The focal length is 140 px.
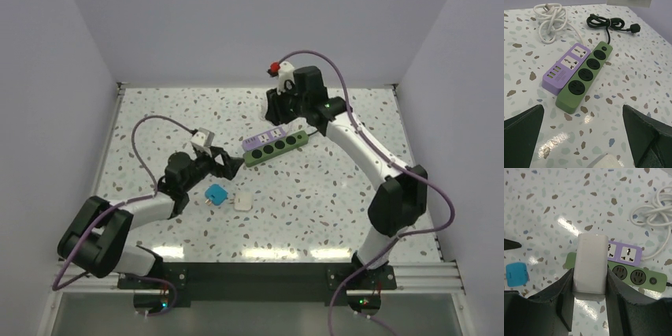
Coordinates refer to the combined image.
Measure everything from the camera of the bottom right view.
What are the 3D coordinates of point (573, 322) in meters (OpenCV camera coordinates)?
(-0.037, 0.187, 0.360)

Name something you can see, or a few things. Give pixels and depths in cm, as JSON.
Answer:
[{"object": "white plug", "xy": [590, 260], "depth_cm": 12.4}]

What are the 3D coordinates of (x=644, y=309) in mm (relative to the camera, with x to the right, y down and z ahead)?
(18, 19, 44)

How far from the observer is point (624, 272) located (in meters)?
0.328

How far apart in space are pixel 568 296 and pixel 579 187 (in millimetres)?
377

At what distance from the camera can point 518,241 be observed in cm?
40.9

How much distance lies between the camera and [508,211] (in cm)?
42.5

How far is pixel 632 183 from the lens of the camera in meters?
0.382

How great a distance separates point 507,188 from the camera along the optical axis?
435mm

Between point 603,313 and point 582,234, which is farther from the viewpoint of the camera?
point 603,313

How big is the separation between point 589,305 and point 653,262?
0.202m

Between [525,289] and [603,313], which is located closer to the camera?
[603,313]

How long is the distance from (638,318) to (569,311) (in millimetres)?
62

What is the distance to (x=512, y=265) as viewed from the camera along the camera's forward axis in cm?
38.6

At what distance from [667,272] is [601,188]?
0.288 m

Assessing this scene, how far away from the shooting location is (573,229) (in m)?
0.390

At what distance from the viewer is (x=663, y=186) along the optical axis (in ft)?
1.208
